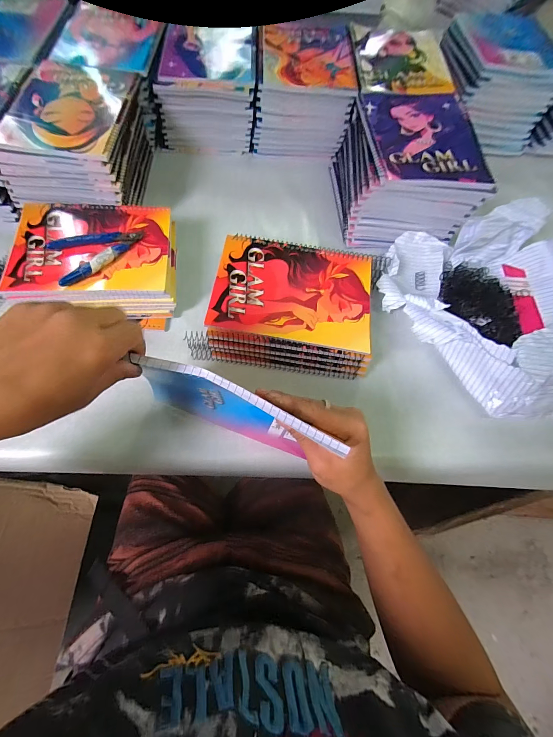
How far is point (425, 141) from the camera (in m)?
0.430
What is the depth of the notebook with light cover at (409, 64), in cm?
51.0
